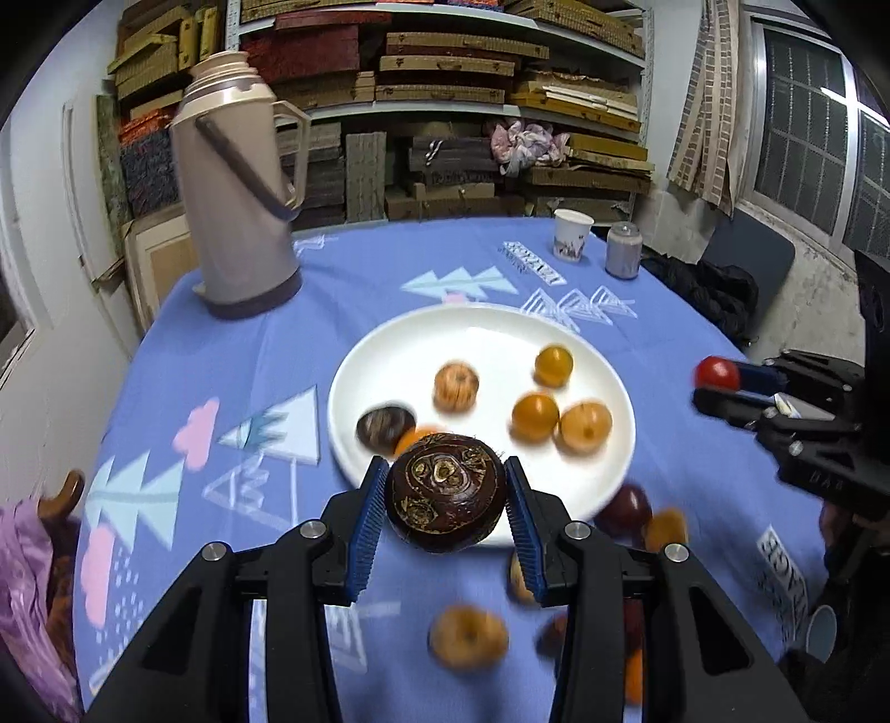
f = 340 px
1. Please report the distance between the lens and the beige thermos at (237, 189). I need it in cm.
30.7 cm.
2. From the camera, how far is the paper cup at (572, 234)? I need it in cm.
53.1 cm.
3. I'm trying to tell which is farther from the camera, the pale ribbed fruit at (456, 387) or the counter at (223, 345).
The counter.
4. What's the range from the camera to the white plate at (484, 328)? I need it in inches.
14.4 in.
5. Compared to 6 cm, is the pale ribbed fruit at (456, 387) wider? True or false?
False.
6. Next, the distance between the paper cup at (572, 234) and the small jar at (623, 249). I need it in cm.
9.5 cm.
